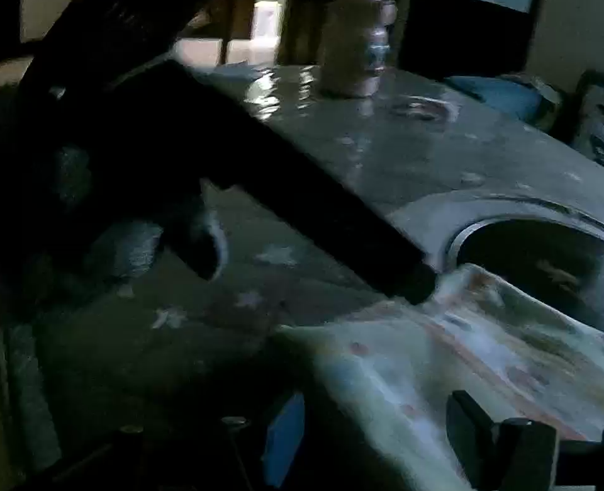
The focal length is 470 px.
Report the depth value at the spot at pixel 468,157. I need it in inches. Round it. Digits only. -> 19
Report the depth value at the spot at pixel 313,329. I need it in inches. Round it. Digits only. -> 8
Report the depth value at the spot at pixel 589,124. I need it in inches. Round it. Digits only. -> 56
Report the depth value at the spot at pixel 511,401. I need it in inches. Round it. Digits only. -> 7
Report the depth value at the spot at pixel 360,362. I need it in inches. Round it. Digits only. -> 8
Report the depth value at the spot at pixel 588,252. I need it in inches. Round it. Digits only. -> 14
